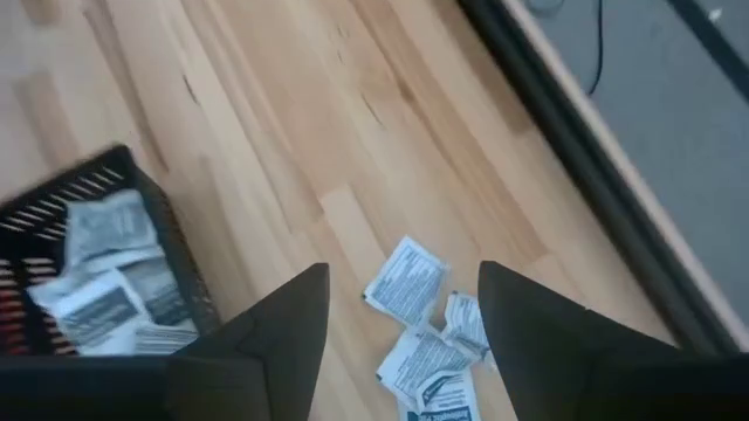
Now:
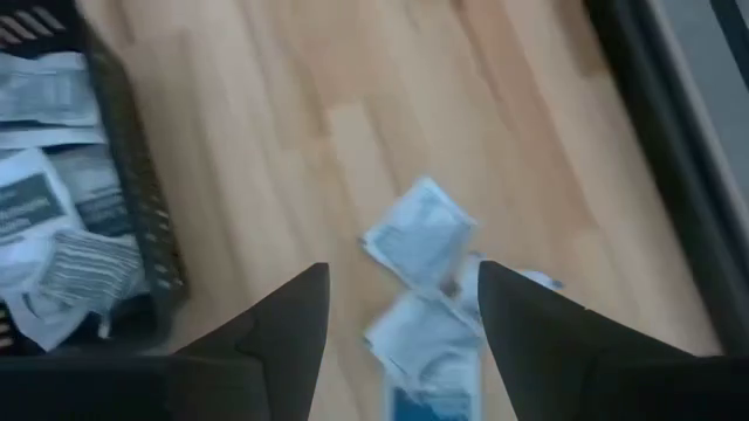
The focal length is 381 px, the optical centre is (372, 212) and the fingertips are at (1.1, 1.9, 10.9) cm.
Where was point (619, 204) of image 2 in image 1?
[564, 230]
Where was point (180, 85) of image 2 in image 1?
[207, 196]
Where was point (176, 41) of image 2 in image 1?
[199, 164]
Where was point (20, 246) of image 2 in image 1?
[111, 342]
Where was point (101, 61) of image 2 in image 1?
[149, 192]
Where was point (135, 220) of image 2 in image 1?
[189, 307]
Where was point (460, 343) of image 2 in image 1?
[454, 366]
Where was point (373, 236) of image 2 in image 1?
[371, 291]
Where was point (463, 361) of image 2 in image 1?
[459, 381]
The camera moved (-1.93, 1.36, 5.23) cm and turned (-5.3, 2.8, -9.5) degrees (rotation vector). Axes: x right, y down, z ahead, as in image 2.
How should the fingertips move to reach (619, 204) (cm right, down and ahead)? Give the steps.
In image 1: (564, 230)
Lens distortion: small
With the camera's turn undone = (564, 230) rotated by (5.3, -2.8, 9.5) degrees = (538, 224)
Parallax in x = 538 - 619 = -81 px
Pixels from centre = 538 - 372 = 166 px
Depth = (focal length * move right - pixels from centre * move ahead) / parallax = (381 * (-1.93) - 166 * 5.23) / (-81) = (-735.33 - 868.18) / (-81) = -1603.51 / (-81) = 19.8 cm
Right of the camera: about 13.0 cm
Down from the camera: about -0.4 cm
Offset = (right, down, depth) - fingertips = (13.0, -0.4, 19.8) - (1.1, 1.9, 10.9) = (11.9, -2.3, 8.9) cm
Between the fingers? no
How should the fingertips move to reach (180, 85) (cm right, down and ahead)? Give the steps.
In image 1: (207, 196)
Lens distortion: small
With the camera's turn undone = (207, 196) rotated by (5.3, -2.8, 9.5) degrees = (190, 130)
Parallax in y = 130 - 85 = 45 px
Pixels from centre = 130 - 212 = -82 px
Depth = (focal length * move down - pixels from centre * move ahead) / parallax = (381 * 1.36 - (-82) * 5.23) / 45 = (518.16 - (-428.86)) / 45 = 947.02 / 45 = 21.0 cm
Right of the camera = (x - centre x) * depth / focal length = (180 - 372) * 21.0 / 381 = -10.6 cm
Down from the camera = (y - centre y) * depth / focal length = (85 - 212) * 21.0 / 381 = -7.0 cm
Offset = (right, down, depth) - fingertips = (-10.6, -7.0, 21.0) - (1.1, 1.9, 10.9) = (-11.7, -8.9, 10.1) cm
Between the fingers? no
